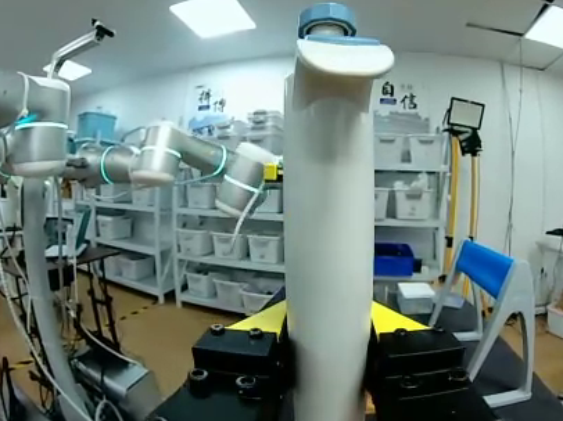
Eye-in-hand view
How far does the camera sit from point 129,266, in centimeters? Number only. 291.2
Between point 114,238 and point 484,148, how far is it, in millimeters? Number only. 4023
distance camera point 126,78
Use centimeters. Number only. 335.9
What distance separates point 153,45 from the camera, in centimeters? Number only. 256.6
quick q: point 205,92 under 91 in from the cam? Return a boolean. False
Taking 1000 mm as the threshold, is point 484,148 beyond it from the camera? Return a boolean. True
